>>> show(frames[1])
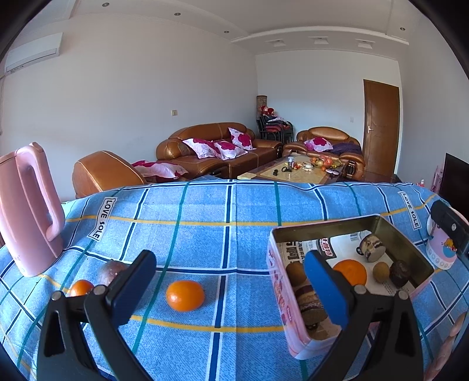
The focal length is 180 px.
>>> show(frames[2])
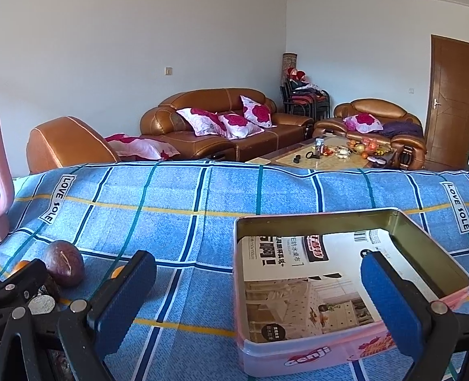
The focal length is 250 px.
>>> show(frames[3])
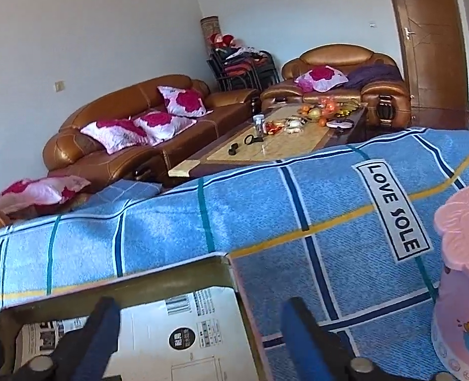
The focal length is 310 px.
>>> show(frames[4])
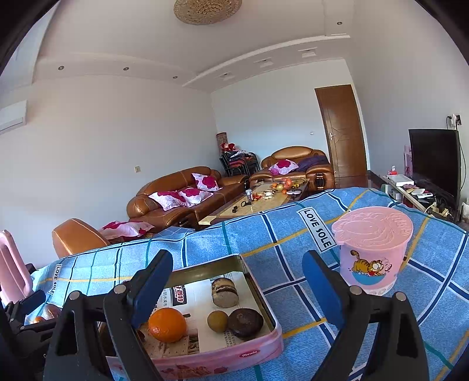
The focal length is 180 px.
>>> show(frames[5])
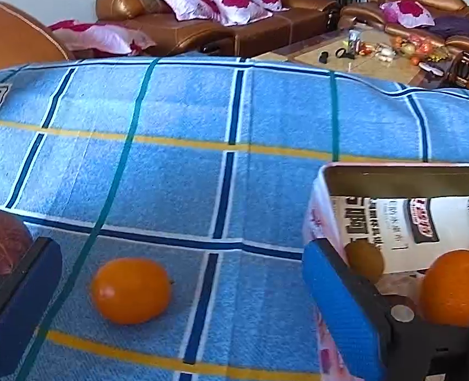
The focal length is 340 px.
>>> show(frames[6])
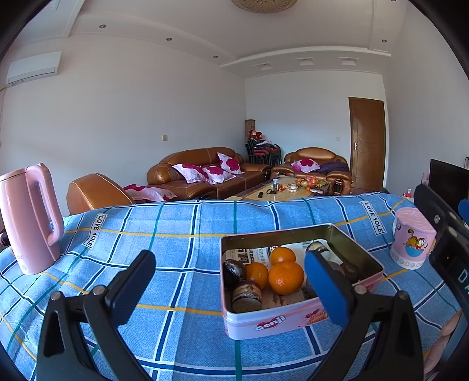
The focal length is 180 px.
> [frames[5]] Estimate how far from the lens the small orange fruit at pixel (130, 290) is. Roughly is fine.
The small orange fruit at pixel (130, 290) has a depth from the camera of 15 centimetres.
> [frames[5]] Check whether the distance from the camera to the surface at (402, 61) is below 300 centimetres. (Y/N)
Y
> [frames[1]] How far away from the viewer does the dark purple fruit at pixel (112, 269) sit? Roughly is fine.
From where the picture was taken, the dark purple fruit at pixel (112, 269) is about 15 centimetres away.
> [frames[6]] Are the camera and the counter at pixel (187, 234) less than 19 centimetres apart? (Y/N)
N
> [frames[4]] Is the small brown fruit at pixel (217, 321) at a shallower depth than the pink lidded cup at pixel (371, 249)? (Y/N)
N
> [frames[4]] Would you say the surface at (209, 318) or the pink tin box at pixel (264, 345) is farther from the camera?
Of the surface at (209, 318) and the pink tin box at pixel (264, 345), the one with the larger depth is the surface at (209, 318).
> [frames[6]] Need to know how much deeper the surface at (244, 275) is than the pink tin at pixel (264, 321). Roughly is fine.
The range offset of the surface at (244, 275) beyond the pink tin at pixel (264, 321) is 7 centimetres.
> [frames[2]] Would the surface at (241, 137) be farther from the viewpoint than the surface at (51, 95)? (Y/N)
Y
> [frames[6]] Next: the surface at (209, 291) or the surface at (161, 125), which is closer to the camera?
Between the surface at (161, 125) and the surface at (209, 291), the nearer to the camera turns out to be the surface at (209, 291).
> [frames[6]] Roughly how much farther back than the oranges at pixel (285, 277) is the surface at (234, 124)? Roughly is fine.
Subtracting the depth of the oranges at pixel (285, 277) from that of the surface at (234, 124) gives 375 centimetres.
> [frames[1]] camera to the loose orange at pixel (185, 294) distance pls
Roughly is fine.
By my estimate, the loose orange at pixel (185, 294) is 15 centimetres from the camera.
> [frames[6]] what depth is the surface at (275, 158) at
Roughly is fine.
The estimated depth of the surface at (275, 158) from the camera is 388 centimetres.
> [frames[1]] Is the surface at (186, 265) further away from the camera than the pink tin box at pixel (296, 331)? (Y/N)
Y
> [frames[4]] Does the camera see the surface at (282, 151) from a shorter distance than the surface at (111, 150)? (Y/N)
N
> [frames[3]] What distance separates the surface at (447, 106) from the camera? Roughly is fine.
The surface at (447, 106) is at a depth of 317 centimetres.
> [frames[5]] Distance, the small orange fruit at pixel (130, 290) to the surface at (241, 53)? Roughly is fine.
A straight line from the small orange fruit at pixel (130, 290) to the surface at (241, 53) would be 205 centimetres long.
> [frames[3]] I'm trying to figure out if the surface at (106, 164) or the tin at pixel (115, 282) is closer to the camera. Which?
Of the two, the surface at (106, 164) and the tin at pixel (115, 282), the one nearest the camera is the tin at pixel (115, 282).
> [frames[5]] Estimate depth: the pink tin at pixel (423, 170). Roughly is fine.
Along the camera's viewing axis, the pink tin at pixel (423, 170) is 20 centimetres out.
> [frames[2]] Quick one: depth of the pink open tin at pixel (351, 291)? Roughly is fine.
The distance between the camera and the pink open tin at pixel (351, 291) comes out to 20 centimetres.
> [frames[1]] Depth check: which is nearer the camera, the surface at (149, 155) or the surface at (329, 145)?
Comparing the surface at (149, 155) with the surface at (329, 145), the nearer to the camera is the surface at (149, 155).
